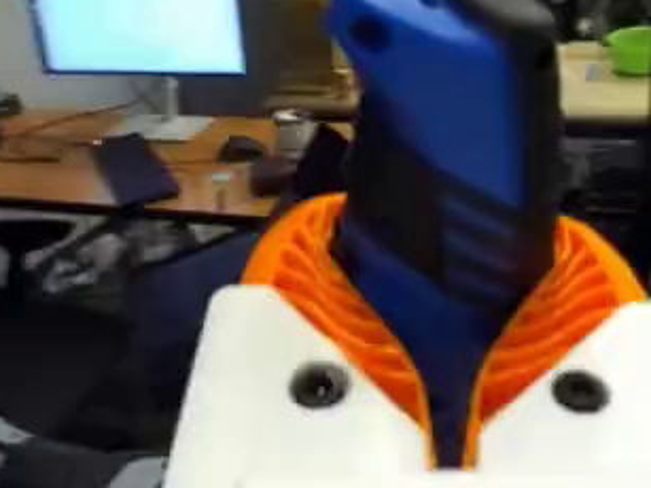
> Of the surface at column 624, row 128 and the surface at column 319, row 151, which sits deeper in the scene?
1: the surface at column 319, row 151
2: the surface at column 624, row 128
2
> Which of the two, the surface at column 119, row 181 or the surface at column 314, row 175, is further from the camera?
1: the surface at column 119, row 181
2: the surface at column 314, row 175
1
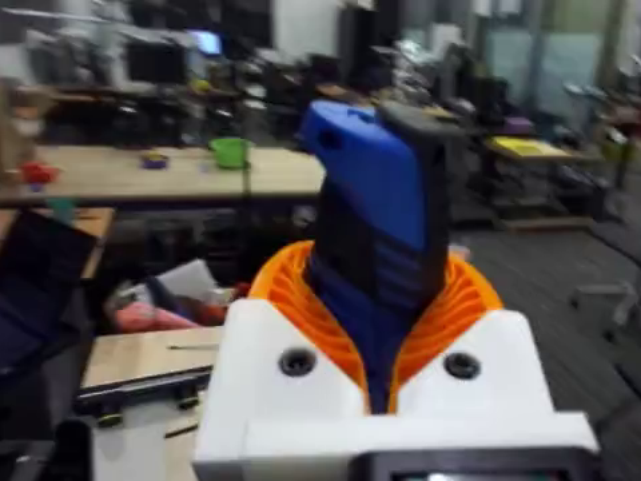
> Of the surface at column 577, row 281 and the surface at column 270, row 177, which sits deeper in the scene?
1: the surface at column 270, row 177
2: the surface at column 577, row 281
2
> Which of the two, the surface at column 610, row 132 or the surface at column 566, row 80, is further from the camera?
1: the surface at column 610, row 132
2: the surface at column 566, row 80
2
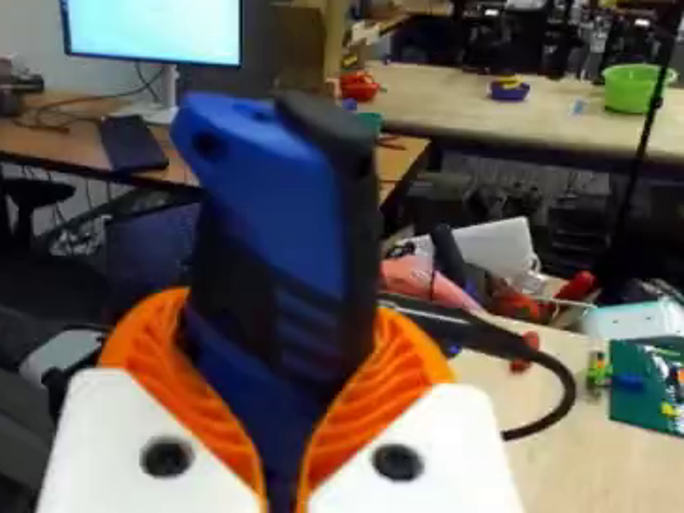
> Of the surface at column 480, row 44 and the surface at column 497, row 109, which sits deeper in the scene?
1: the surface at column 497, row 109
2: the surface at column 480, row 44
2
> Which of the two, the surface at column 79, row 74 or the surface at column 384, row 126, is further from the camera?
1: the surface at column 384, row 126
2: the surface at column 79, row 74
2
